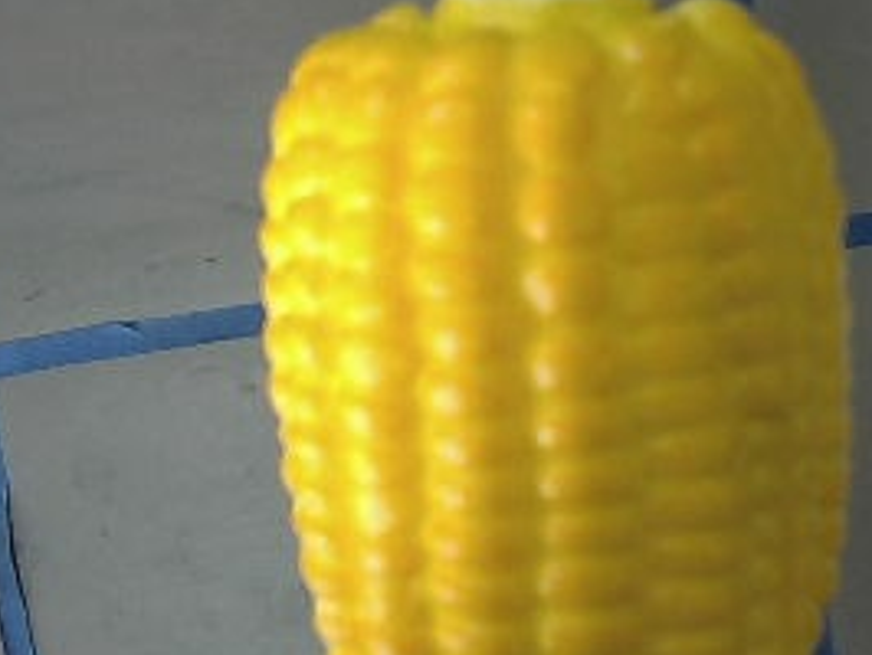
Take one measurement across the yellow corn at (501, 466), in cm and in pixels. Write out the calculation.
Real size ~ 4.8 cm
Edge pixels: (283, 466), (847, 466)
Size in pixels = 847 - 283 = 564 px
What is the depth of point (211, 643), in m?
0.461
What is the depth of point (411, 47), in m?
0.122
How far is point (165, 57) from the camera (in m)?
0.440
